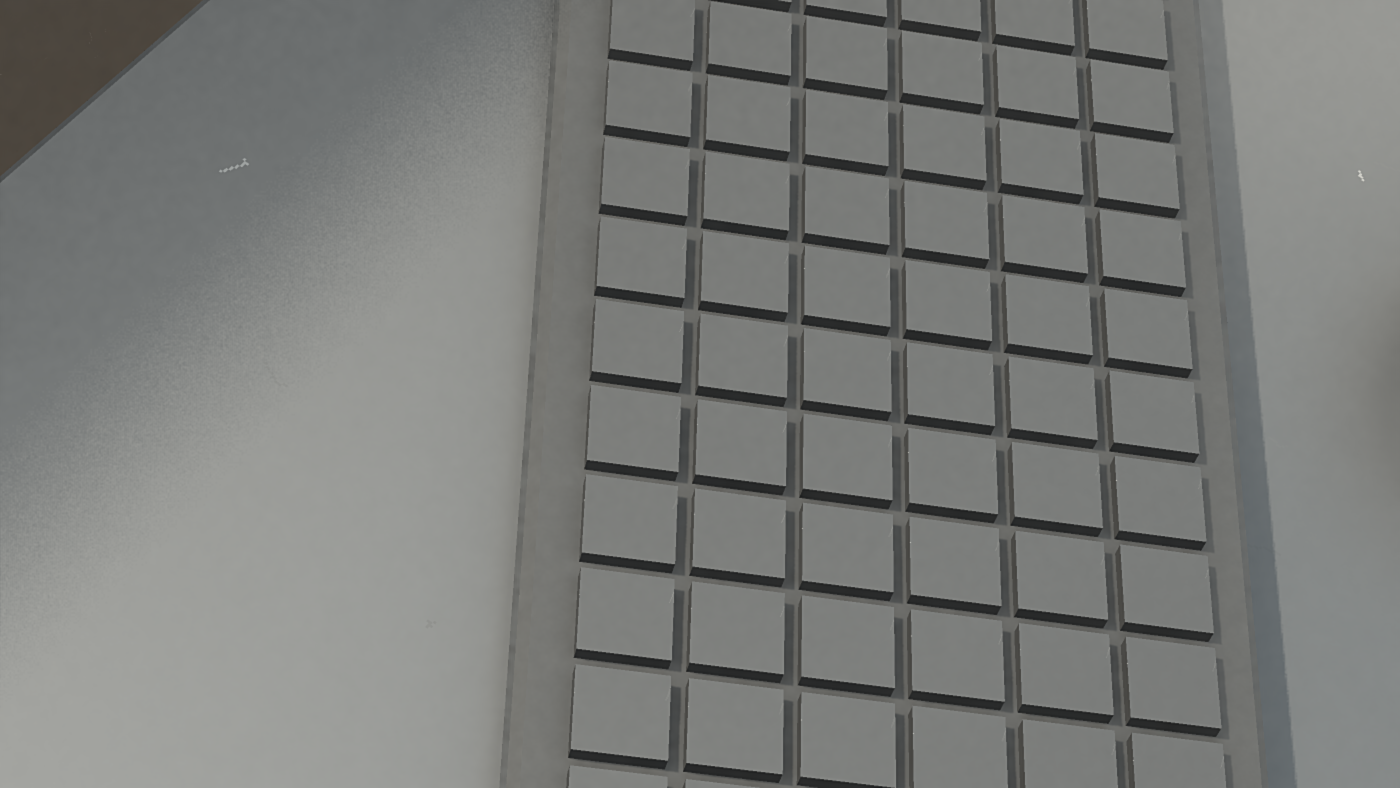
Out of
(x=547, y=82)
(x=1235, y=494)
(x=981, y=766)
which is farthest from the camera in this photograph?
(x=547, y=82)

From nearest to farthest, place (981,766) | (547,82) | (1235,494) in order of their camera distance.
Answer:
(981,766) < (1235,494) < (547,82)

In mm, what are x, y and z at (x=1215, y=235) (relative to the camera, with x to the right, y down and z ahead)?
(99, -30, 620)

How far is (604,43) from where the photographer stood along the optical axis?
0.617m

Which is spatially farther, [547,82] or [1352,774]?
[547,82]

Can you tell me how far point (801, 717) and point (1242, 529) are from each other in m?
0.097

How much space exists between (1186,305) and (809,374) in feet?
0.253

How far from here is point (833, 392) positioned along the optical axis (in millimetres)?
575

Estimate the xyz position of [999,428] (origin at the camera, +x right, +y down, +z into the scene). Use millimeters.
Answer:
(54, 6, 582)

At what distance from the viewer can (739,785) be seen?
525mm

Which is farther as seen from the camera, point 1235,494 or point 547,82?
point 547,82

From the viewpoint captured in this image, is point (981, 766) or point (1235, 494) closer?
point (981, 766)

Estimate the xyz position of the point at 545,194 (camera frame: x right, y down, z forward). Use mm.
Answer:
(-29, -37, 598)

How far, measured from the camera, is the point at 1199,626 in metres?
0.561

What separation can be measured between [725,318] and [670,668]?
0.073m

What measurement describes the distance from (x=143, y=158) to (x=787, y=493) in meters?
0.137

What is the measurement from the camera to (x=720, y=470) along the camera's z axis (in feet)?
1.839

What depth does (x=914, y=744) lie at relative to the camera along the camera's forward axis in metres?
0.536

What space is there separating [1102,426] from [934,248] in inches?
1.81

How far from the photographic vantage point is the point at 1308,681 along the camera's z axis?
1.902ft

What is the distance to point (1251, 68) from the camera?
667mm

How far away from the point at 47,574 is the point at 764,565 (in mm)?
121

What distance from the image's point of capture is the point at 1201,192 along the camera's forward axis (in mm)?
625
